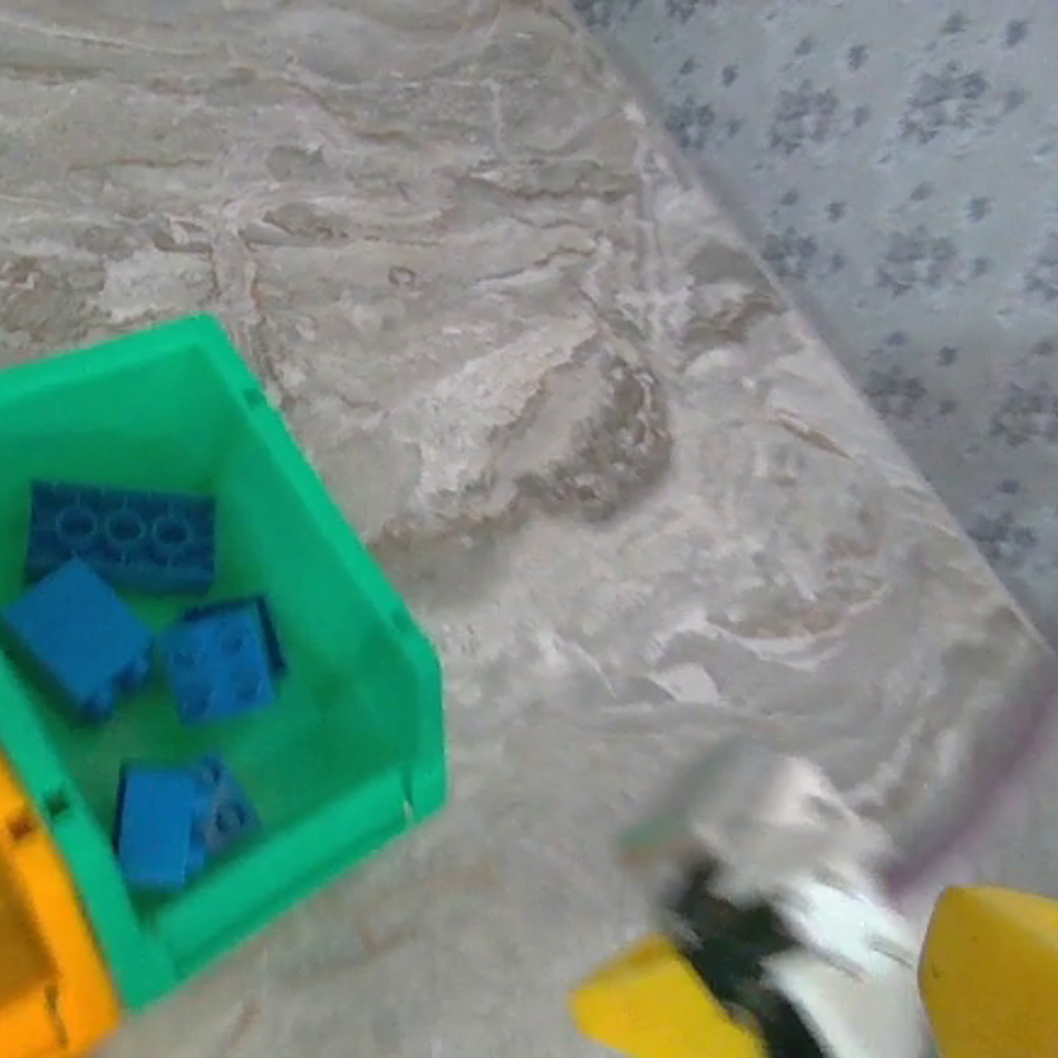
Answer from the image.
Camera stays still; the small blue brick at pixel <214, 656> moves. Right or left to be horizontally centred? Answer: right
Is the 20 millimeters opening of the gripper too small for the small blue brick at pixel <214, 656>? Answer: yes
